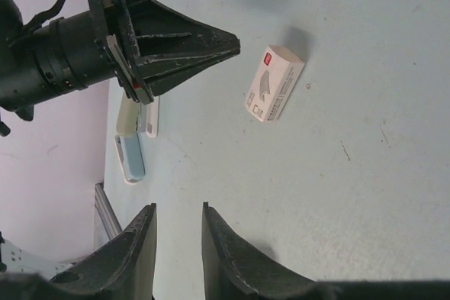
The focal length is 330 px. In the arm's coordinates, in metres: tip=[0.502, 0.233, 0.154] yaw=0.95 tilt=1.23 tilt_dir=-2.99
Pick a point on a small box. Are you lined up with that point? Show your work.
Small box: pixel (281, 65)
Going straight down, the gripper lands at: (369, 184)
Gap right in the picture ~ -0.061 m
Gap up in the picture ~ 0.082 m
Picture right, in the arm's axes = (cos(yaw), sin(yaw)) = (cos(0.95), sin(0.95)) = (0.582, 0.813)
Picture up, in the arm's axes = (-sin(yaw), cos(yaw)) = (-0.813, 0.582)
Move = gap right * picture right + gap up * picture up = -0.061 * (0.582, 0.813) + 0.082 * (-0.813, 0.582) = (-0.102, -0.002) m
New position = tip + move = (0.502, 0.233) + (-0.102, -0.002) = (0.400, 0.231) m
Length of the move = sqrt((-0.102)**2 + (-0.002)**2) = 0.102 m
Lined up (within 0.02 m)? 0.102 >= 0.02, so no
